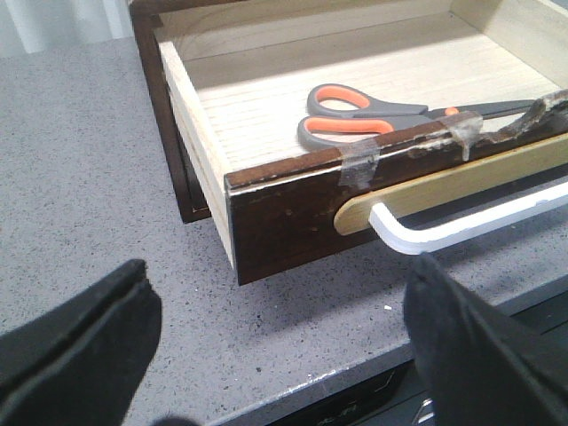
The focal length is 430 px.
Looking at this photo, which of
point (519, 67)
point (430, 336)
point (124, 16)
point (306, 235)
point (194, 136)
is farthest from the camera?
point (124, 16)

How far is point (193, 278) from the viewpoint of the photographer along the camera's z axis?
372 millimetres

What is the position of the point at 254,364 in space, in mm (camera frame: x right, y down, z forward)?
(-22, 125, 319)

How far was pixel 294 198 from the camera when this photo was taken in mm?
208

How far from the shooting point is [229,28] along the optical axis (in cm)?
37.7

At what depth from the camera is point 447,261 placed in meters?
0.380

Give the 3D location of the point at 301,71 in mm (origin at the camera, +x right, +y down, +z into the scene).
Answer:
(14, -106, 378)

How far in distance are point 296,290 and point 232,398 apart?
0.317 feet

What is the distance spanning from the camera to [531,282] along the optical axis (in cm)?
36.6

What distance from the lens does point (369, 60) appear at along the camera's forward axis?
394 mm

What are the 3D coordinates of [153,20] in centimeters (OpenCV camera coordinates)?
(-8.9, -11.6, 29.5)

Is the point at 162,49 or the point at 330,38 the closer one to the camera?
the point at 162,49

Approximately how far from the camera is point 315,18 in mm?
406

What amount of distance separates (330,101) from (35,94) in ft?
1.460

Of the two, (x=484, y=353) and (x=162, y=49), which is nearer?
(x=484, y=353)

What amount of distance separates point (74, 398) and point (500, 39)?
1.470 feet

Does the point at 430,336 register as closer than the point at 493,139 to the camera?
Yes

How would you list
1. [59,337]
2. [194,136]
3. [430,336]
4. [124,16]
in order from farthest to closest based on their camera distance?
[124,16] > [194,136] > [430,336] > [59,337]

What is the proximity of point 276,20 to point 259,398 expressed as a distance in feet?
1.013

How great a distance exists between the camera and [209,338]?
333mm

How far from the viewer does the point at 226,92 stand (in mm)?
355

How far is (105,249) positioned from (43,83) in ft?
1.111

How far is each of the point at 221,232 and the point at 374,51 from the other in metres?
0.246
